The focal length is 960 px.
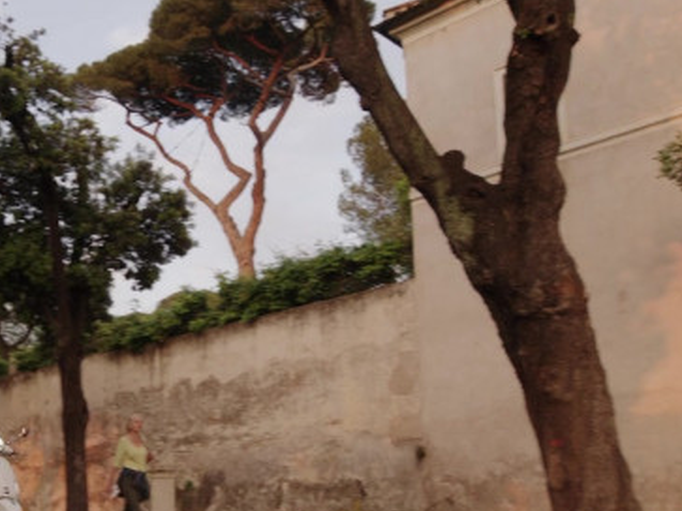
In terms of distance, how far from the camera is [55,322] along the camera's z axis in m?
16.0

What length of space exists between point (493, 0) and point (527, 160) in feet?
31.0

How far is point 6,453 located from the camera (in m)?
9.42

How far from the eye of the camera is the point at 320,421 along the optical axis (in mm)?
17368

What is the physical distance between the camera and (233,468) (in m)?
18.4

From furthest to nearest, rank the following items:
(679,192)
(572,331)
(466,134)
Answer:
(466,134)
(679,192)
(572,331)

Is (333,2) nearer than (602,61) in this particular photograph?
Yes

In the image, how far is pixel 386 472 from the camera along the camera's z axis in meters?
16.5

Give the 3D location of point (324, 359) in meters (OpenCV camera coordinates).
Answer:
(-0.32, 1.90, 17.57)

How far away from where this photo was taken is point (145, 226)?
18051mm

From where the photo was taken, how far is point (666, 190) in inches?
573

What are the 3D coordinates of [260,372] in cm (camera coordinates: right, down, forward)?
(-156, 226, 1845)

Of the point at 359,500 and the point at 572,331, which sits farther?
the point at 359,500

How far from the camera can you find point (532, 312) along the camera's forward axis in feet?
27.4

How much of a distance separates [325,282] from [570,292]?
33.4 ft

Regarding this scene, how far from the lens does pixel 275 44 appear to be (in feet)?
92.0

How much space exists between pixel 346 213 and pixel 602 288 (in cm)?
1971

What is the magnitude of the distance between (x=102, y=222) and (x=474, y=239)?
32.6 feet

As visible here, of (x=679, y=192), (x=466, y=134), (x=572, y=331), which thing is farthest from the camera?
(x=466, y=134)

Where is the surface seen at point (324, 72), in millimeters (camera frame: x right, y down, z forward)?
(-535, -5253, 28189)

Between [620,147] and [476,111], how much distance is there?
297 centimetres

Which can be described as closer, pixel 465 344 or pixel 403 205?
pixel 465 344

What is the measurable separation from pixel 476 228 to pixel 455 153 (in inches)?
39.3
